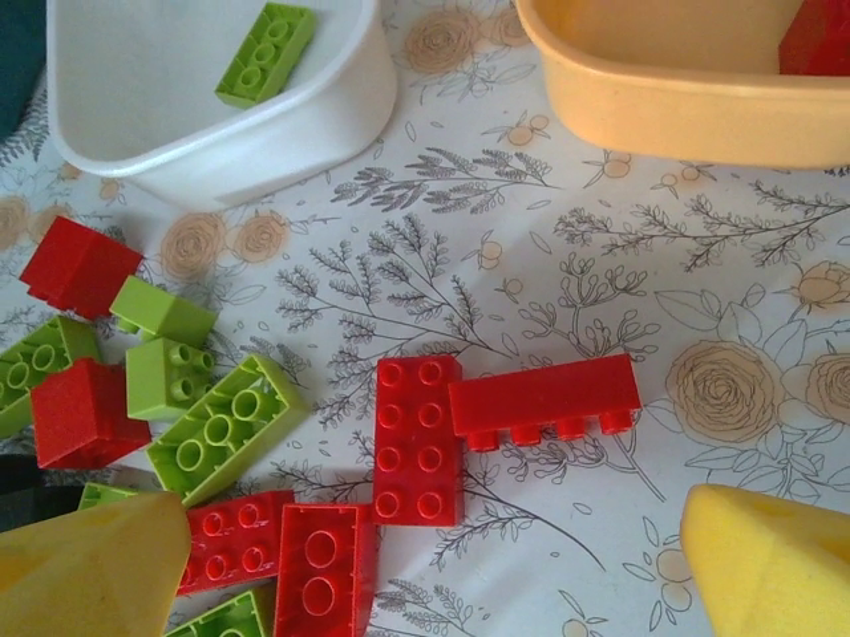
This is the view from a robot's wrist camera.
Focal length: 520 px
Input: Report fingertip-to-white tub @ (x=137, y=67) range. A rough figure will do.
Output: 0.33 meters
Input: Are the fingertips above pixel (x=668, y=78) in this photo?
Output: no
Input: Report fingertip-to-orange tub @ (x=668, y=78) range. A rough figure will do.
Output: 0.15 meters
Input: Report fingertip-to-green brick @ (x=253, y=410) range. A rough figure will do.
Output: 0.15 meters
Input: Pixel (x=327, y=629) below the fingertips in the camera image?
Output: yes
